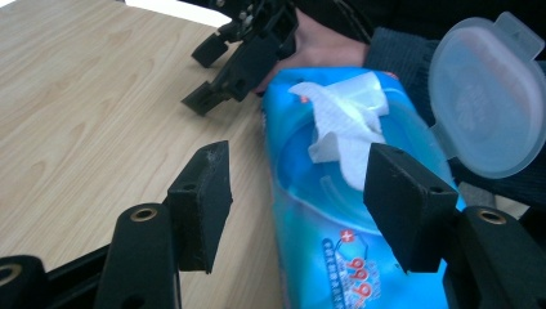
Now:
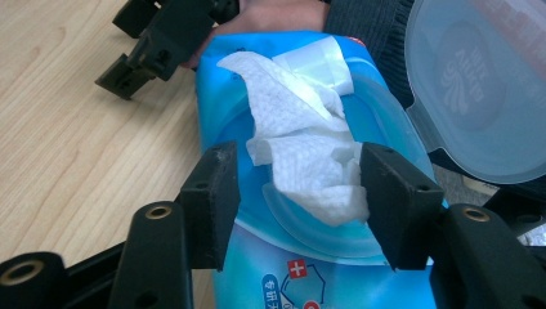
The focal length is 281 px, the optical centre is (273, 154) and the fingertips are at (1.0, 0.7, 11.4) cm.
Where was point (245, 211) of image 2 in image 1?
[309, 195]
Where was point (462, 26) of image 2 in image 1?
[469, 69]
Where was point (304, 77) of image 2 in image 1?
[351, 102]
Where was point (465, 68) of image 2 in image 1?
[472, 98]
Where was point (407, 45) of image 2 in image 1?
[430, 80]
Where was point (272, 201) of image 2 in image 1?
[328, 189]
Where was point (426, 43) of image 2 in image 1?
[446, 76]
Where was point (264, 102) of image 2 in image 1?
[325, 118]
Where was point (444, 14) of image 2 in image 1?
[457, 59]
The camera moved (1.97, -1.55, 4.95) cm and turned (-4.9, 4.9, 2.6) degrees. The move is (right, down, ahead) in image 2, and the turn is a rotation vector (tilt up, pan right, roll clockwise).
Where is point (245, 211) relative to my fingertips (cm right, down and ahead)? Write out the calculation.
In image 1: (309, 195)
Lens distortion: small
With the camera's turn undone = (309, 195) rotated by (4.9, -4.9, -2.6) degrees = (286, 169)
Shift in y = 169 - 211 = -42 px
Pixels from centre = 169 - 154 = 15 px
Depth = (focal length * move down - pixels from centre * move ahead) / shift = (281 * (-1.55) - 15 * 4.95) / (-42) = (-435.55 - 74.25) / (-42) = -509.8 / (-42) = 12.1 cm
Right of the camera = (x - centre x) * depth / focal length = (245 - 273) * 12.1 / 281 = -1.2 cm
Down from the camera = (y - centre y) * depth / focal length = (211 - 154) * 12.1 / 281 = 2.5 cm
Offset = (right, down, depth) - fingertips = (-1.2, 2.5, 12.1) - (1.0, 0.7, 11.4) = (-2.2, 1.8, 0.7) cm
Between the fingers? no
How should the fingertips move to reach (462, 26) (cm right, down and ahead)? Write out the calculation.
In image 1: (469, 69)
Lens distortion: small
With the camera's turn undone = (469, 69) rotated by (4.9, -4.9, -2.6) degrees = (436, 39)
Shift in x = 436 - 462 = -26 px
Pixels from centre = 436 - 273 = 163 px
Depth = (focal length * move right - pixels from centre * move ahead) / shift = (281 * 1.97 - 163 * 4.95) / (-26) = (553.57 - 806.85) / (-26) = -253.28 / (-26) = 9.7 cm
Right of the camera ≈ 6.7 cm
Down from the camera ≈ -4.5 cm
Offset = (right, down, depth) - fingertips = (6.7, -4.5, 9.7) - (1.0, 0.7, 11.4) = (5.7, -5.2, -1.7) cm
Between the fingers? no
